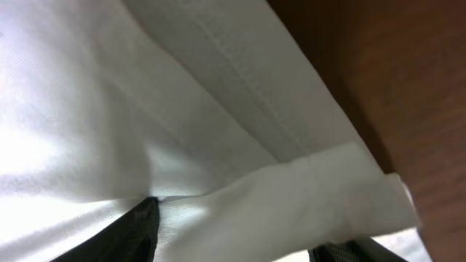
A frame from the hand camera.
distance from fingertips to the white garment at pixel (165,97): 0.05 metres
